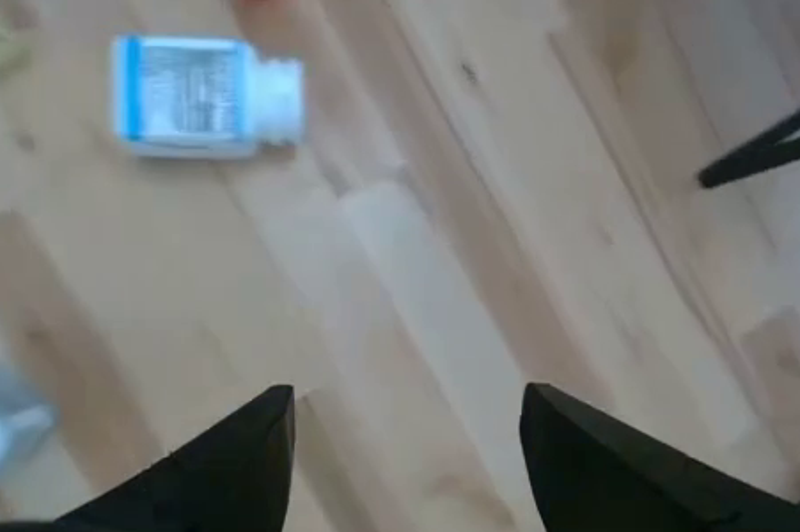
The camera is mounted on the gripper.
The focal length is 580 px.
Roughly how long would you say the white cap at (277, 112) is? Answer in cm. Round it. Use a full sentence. Measured along its longest side, the white cap at (277, 112) is about 4 centimetres.
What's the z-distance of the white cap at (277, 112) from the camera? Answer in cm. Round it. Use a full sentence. Relative to the camera, the white cap at (277, 112) sits at a depth of 27 centimetres.
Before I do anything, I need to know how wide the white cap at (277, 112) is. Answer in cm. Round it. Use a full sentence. A gripper closing on the white cap at (277, 112) needs an opening of about 2 centimetres.
